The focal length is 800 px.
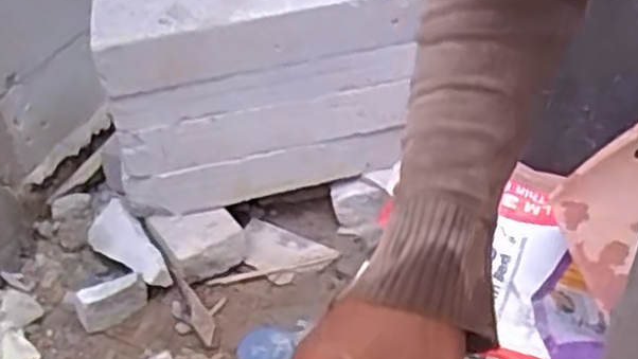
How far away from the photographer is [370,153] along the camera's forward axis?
1498 mm

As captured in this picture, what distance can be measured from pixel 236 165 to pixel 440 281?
3.574ft

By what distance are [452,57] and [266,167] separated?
1.07m

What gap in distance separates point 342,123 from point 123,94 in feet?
1.25

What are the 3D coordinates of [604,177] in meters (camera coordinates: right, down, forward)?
(0.464, -0.003, 1.294)

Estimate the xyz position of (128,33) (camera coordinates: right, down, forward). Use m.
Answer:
(-0.299, -0.229, 1.298)

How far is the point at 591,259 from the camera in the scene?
1272mm

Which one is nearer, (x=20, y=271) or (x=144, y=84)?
(x=144, y=84)

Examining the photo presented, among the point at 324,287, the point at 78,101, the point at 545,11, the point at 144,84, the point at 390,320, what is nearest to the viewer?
the point at 390,320

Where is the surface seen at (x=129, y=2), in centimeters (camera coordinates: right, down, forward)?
(-31.1, -29.0, 135.7)

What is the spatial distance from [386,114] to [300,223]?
275 mm

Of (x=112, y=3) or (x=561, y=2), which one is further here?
(x=112, y=3)

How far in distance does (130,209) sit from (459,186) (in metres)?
1.17

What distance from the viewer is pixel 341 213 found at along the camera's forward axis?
1.54 metres

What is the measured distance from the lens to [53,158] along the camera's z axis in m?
1.57

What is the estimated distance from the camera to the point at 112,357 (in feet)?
4.32

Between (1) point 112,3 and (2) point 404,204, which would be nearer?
(2) point 404,204

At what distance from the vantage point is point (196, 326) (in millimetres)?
1386

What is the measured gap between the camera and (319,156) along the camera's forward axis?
1487 millimetres

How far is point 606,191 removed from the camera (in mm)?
1292

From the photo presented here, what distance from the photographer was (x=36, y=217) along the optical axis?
1.54 m

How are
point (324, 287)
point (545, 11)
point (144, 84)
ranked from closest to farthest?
point (545, 11) → point (144, 84) → point (324, 287)

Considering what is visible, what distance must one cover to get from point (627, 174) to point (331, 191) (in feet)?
1.77
